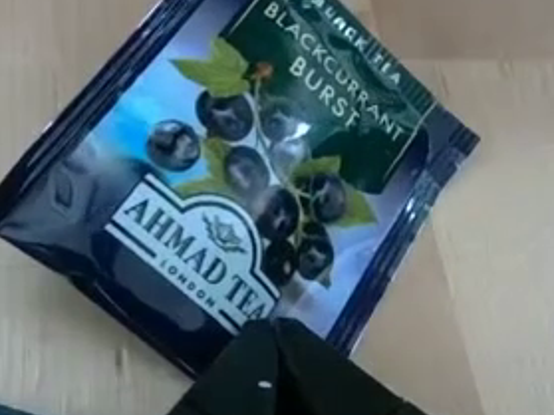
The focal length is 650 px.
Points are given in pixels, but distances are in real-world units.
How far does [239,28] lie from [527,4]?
0.301 ft

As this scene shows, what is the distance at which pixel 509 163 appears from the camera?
0.148m

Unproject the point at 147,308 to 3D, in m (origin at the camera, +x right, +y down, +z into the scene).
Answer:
(-0.022, 0.017, 0.105)

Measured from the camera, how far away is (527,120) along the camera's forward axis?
0.154 metres

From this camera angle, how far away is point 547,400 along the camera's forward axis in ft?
0.405

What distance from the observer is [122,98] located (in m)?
0.107

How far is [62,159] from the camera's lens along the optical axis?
10.1 centimetres

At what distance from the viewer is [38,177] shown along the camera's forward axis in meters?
0.099

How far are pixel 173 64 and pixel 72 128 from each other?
0.069 ft

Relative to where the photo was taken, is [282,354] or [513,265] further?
[513,265]

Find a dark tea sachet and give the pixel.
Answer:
[233, 215]

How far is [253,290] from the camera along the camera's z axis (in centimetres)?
11.2

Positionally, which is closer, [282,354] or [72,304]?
[282,354]

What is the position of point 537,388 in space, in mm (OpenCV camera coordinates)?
(49, 34, 125)

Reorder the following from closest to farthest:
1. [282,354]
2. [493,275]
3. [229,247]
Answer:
[282,354] < [229,247] < [493,275]

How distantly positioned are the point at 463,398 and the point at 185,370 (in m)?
0.052

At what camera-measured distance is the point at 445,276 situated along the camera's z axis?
132mm

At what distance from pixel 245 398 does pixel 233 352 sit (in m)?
0.015
